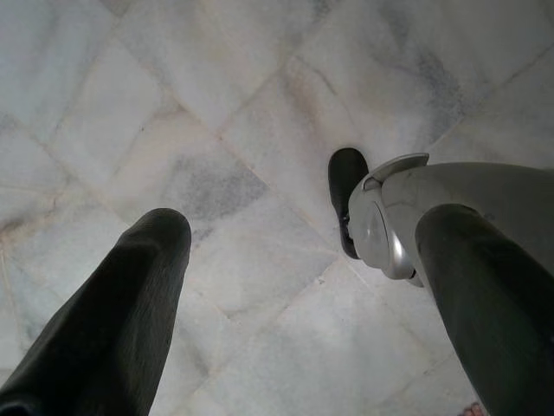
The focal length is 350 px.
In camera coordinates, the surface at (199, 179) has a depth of 24.0 inches.
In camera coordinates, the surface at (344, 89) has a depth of 22.3 inches.
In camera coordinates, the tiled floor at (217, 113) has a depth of 23.3 inches.
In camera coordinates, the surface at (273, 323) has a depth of 25.0 inches.
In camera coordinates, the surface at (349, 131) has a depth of 22.6 inches.
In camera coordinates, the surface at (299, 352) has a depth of 25.1 inches.
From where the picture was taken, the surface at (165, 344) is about 3.2 inches away.
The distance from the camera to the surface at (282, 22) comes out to 22.1 inches.
